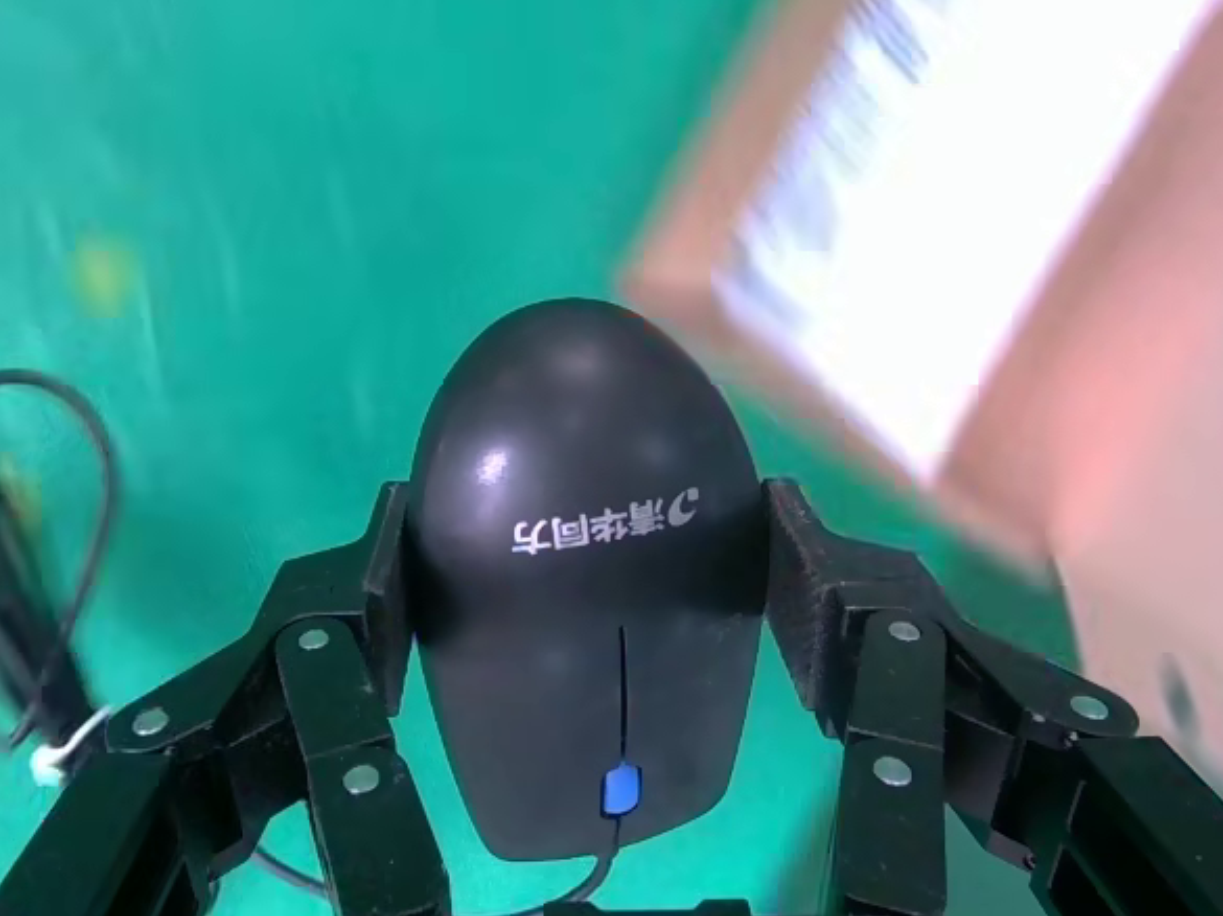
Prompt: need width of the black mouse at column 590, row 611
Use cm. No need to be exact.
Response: To fit around the black mouse at column 590, row 611, the fingers should spread 6 cm.

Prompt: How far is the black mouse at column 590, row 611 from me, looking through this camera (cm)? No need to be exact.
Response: The distance between the lens and the black mouse at column 590, row 611 is 14 cm.

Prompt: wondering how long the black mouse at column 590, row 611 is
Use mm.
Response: In the real world, the longest dimension of the black mouse at column 590, row 611 is about 92 mm.

